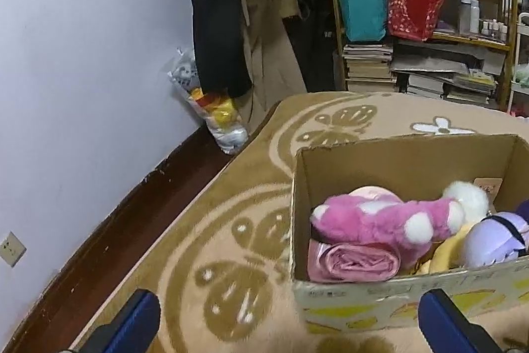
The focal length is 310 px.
If the goal is to get the cardboard box at pixel (414, 166) nearer the photo's vertical midline, should I tap its left or right side?
=> Right
Reading the photo right to left like a line of Arabic text, do you come to the pink plush toy before or after the photo's centre?
=> Before
Should the operator aim the camera further left or right to push the pink plush toy out of the frame sooner?
=> Left
